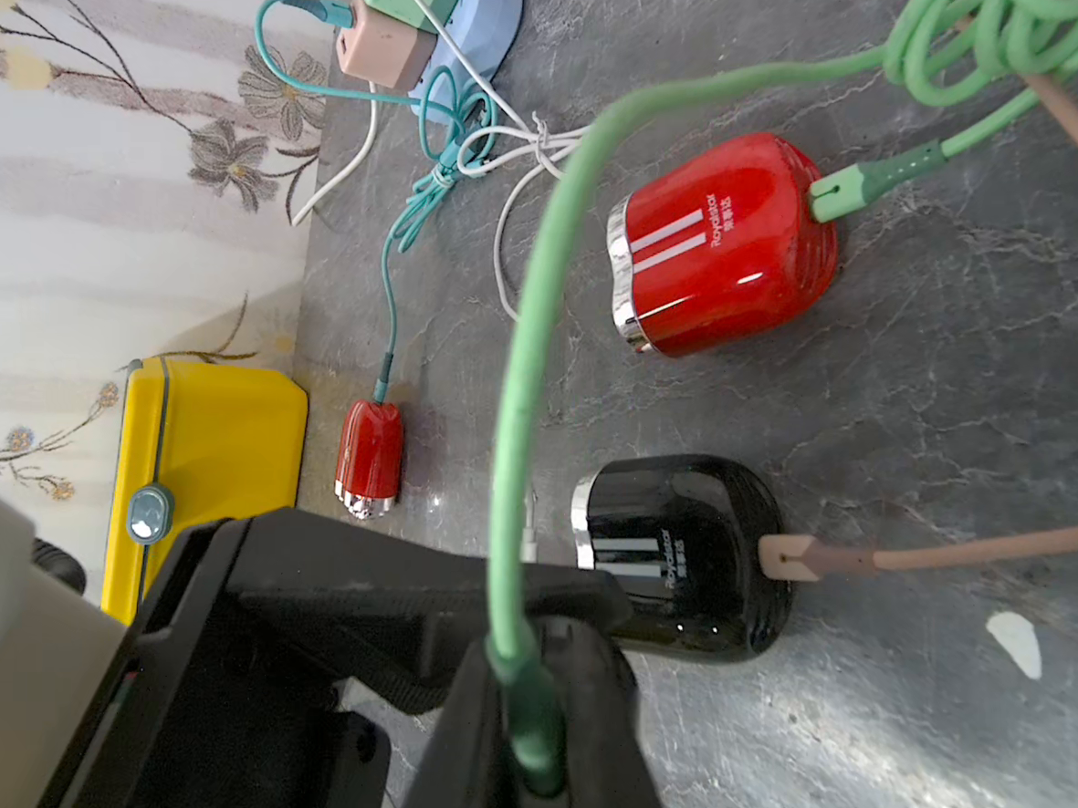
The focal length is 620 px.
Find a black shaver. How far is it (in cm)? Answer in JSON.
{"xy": [670, 520], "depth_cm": 17.6}
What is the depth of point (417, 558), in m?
0.121
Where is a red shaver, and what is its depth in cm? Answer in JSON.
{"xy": [719, 250], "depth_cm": 16.9}
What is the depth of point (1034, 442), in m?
0.134
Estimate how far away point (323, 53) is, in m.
0.763
